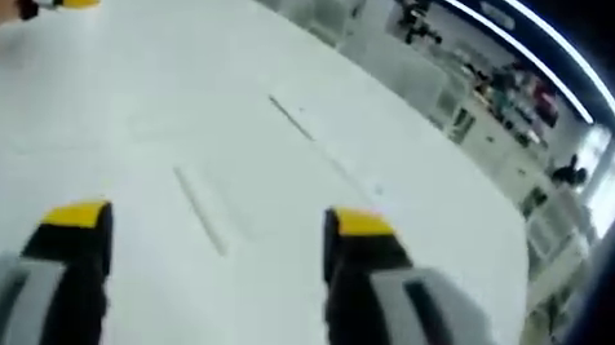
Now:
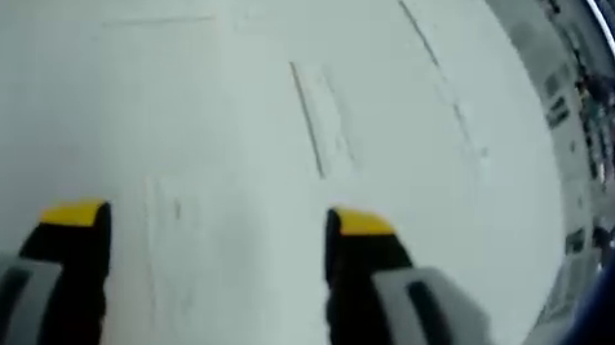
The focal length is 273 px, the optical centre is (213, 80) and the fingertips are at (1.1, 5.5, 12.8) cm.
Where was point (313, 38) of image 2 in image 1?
[192, 144]
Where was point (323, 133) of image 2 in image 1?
[214, 219]
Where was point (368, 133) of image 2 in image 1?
[255, 211]
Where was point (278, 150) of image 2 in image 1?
[177, 239]
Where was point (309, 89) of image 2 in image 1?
[195, 187]
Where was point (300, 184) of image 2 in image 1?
[203, 262]
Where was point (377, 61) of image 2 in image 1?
[253, 152]
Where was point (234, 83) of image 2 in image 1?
[129, 191]
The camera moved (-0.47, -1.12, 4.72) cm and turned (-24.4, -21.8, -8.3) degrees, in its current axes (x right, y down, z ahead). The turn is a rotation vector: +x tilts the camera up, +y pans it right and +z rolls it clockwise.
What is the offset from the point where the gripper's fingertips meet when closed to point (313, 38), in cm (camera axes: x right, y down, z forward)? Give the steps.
Match in image 1: (192, 144)
Lens distortion: too large to triangulate
Depth ≈ 24.7 cm
Right of the camera ≈ 9.6 cm
Down from the camera ≈ -4.1 cm
From the fingertips = (right, down, depth) − fingertips = (9.6, -4.1, 24.7) − (1.1, 5.5, 12.8) = (8.5, -9.6, 11.9) cm
Between the fingers? no
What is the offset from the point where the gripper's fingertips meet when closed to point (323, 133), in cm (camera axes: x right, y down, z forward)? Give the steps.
Match in image 1: (214, 219)
Lens distortion: too large to triangulate
Depth ≈ 19.1 cm
Right of the camera ≈ 8.3 cm
Down from the camera ≈ 4.0 cm
From the fingertips = (right, down, depth) − fingertips = (8.3, 4.0, 19.1) − (1.1, 5.5, 12.8) = (7.2, -1.5, 6.3) cm
Between the fingers? no
